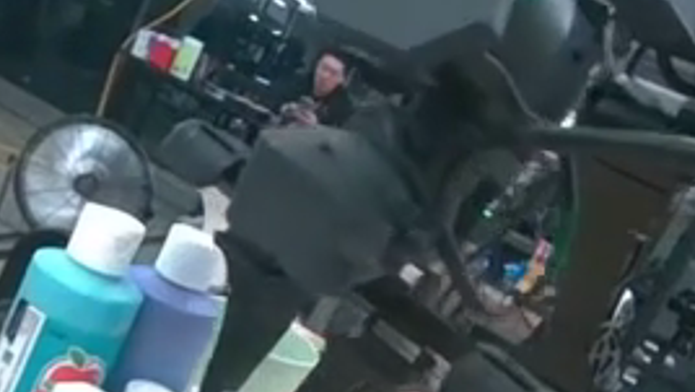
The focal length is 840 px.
Query: I'm curious how wide the cap at 105,242 is.
A: 12.6 centimeters B: 2.6 centimeters C: 5.8 centimeters D: 1.2 centimeters
Result: B
Query: Estimate the real-world distance between the bottle at 76,307 and the cap at 105,242.
A: 13.9 centimeters B: 6.4 centimeters C: 2.9 centimeters
Result: C
Query: Compute the depth of the bottle at 76,307 in camera coordinates.
A: 33.9 centimeters B: 143.8 centimeters C: 54.9 centimeters D: 88.9 centimeters
Result: A
